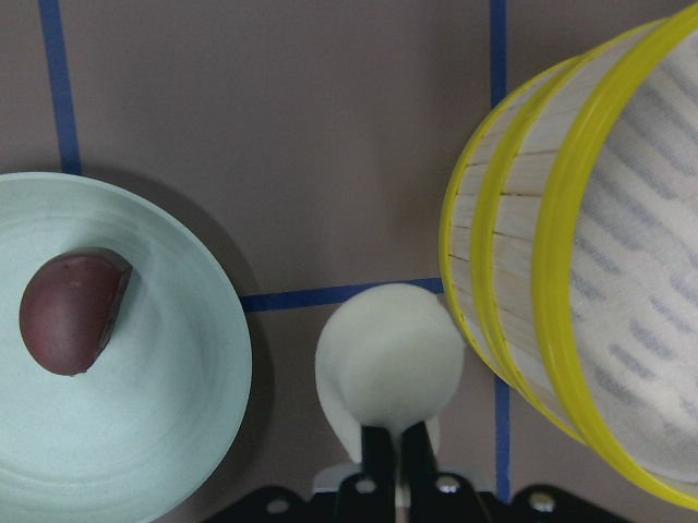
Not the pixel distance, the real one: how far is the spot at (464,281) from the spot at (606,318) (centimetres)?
6.9 centimetres.

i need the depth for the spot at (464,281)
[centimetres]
26.4 centimetres.

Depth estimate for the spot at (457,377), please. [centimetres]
16.9 centimetres.

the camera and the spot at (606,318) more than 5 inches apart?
Yep.

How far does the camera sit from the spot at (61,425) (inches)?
11.2 inches.

